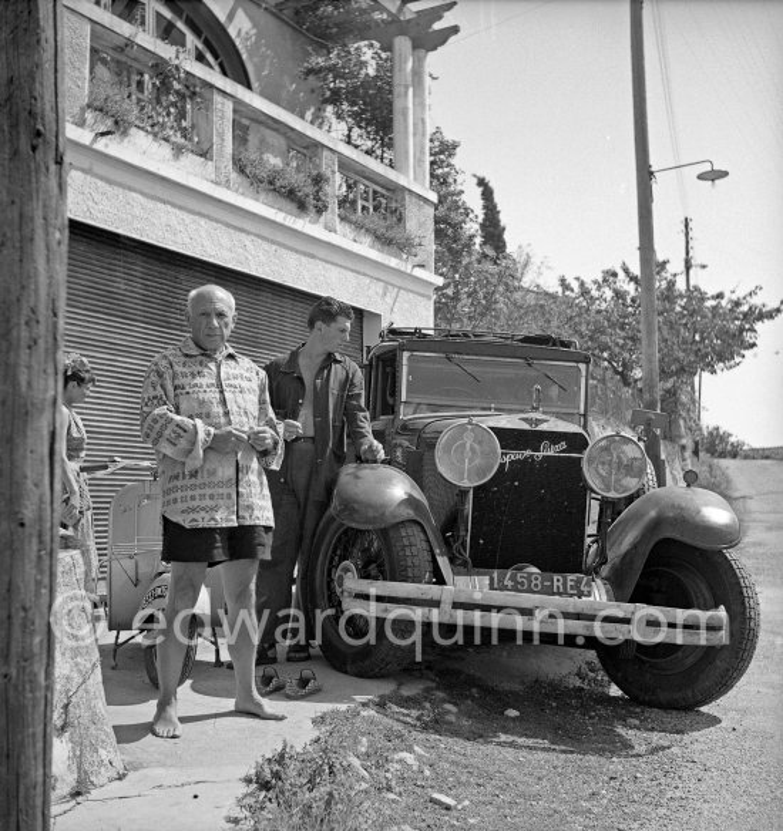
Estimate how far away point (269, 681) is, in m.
4.41
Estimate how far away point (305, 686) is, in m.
4.35
